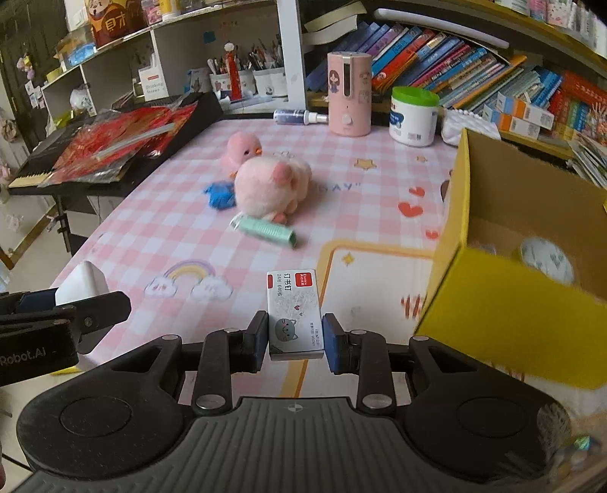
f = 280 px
Let me check the distance from the yellow box at (492, 307) to the pale pink plush pig at (270, 187).
A: 13.5 cm B: 24.4 cm

B: 24.4 cm

Find which of the pink humidifier and the pink plush chick at (243, 146) lies farther from the camera.
A: the pink plush chick B: the pink humidifier

B: the pink humidifier

How much jaw opening does the pale pink plush pig at (270, 187) require?
A: 9.0 cm B: 14.6 cm

A: 9.0 cm

Depth reading at the yellow box at (492, 307)?
A: 8.8 cm B: 2.7 cm C: 4.9 cm D: 15.9 cm

D: 15.9 cm

Which of the green-lidded white jar at (414, 110) and the pale pink plush pig at (270, 187) is at the front, depth-wise?
A: the green-lidded white jar B: the pale pink plush pig

B: the pale pink plush pig

